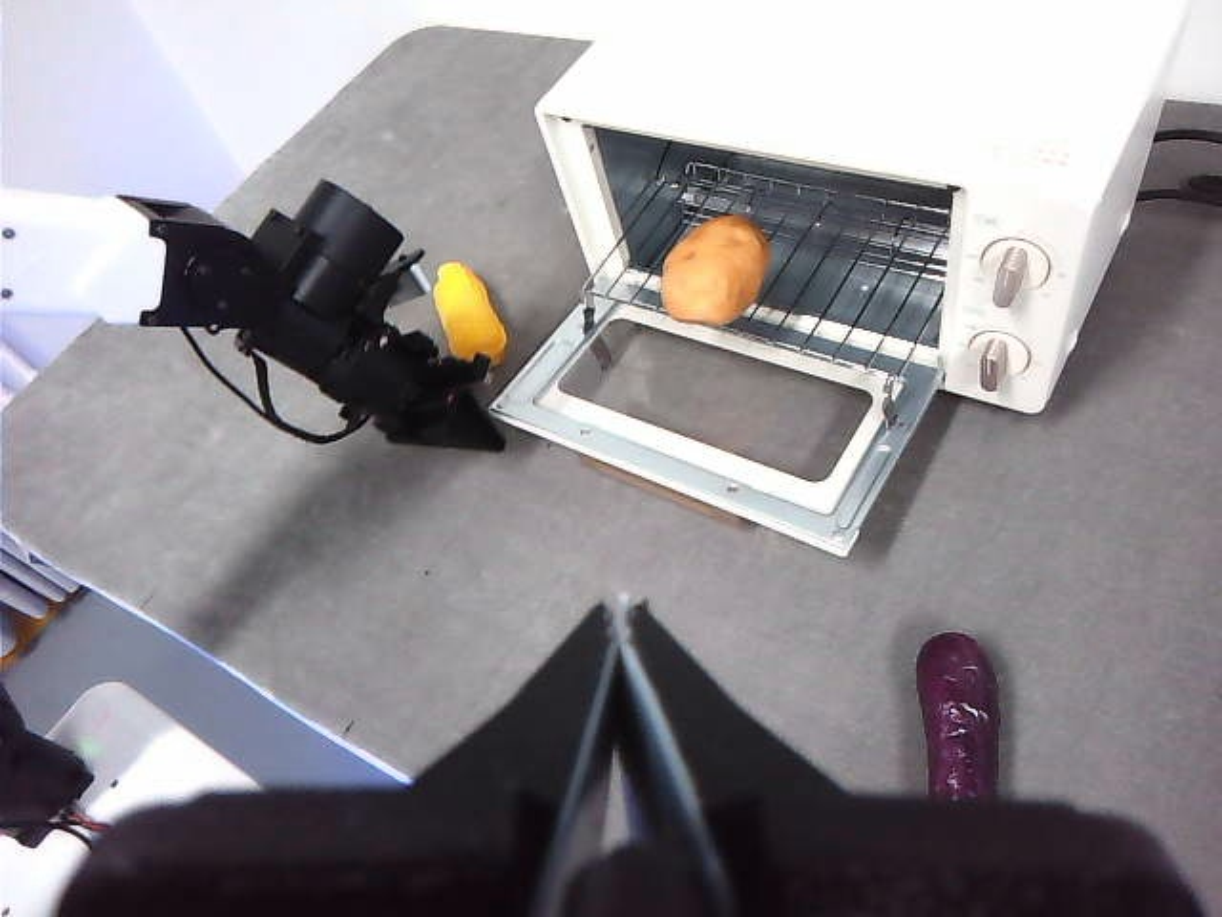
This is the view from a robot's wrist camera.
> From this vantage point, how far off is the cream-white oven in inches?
Looks like 20.9 in.
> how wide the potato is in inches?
2.9 in or so.
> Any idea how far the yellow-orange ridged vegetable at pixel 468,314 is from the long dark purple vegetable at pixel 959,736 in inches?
They're about 19.5 in apart.
